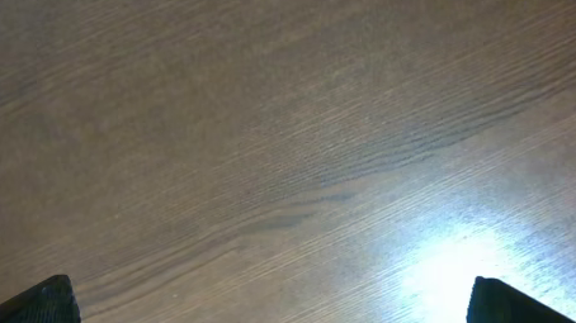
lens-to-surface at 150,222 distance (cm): 32.8
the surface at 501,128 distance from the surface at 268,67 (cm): 20.6
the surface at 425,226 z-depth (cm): 35.4
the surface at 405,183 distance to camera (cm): 34.9
